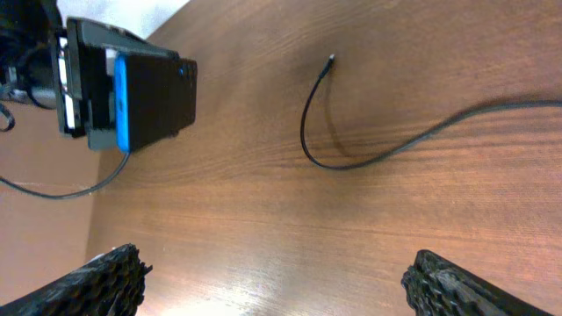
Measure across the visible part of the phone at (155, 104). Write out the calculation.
Actual span ≈ 7.0 cm
Opposite edges: (155, 57), (155, 140)
Span in pixels = 140 - 57 = 83 px
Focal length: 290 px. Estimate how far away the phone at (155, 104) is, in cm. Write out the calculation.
Distance from the camera = focal length * actual span / span in pixels = 290 * 7.0 / 83 = 24.5 cm
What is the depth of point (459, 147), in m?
0.24
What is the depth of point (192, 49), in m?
0.59
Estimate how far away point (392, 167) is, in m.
0.27
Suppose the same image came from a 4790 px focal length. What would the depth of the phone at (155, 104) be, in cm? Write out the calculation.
Distance from the camera = focal length * actual span / span in pixels = 4790 * 7.0 / 83 = 404.0 cm
